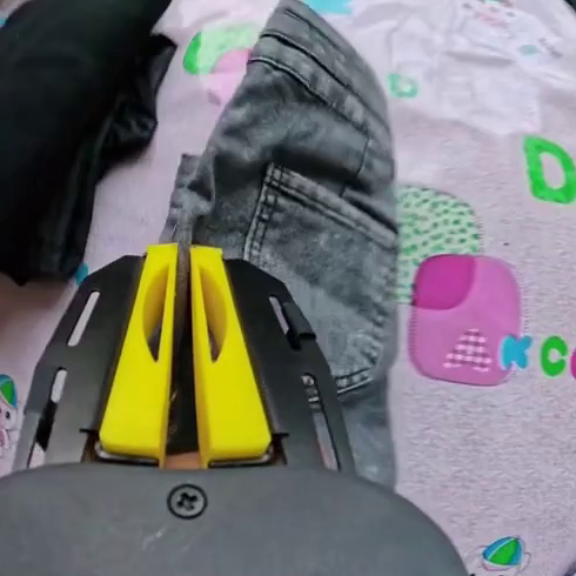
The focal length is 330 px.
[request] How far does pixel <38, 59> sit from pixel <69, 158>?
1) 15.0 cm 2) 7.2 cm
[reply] 1
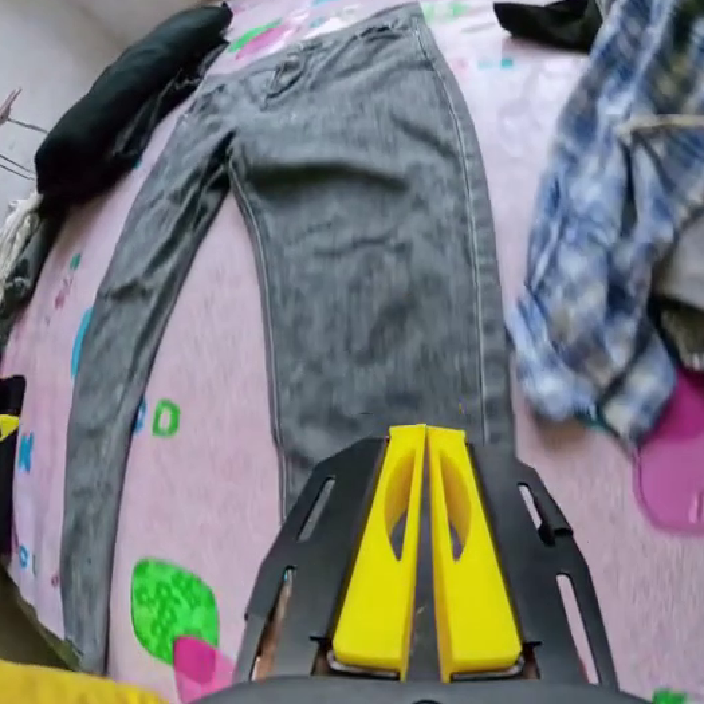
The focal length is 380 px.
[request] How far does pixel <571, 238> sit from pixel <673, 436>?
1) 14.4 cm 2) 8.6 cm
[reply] 1
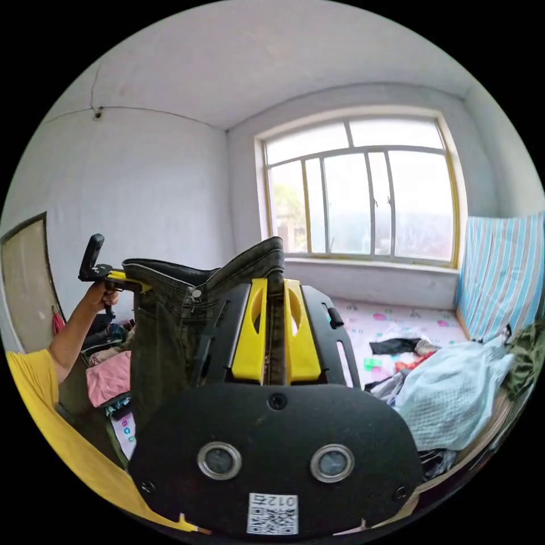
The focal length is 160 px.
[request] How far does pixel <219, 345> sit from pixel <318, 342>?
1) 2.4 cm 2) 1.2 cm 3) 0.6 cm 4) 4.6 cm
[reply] 4
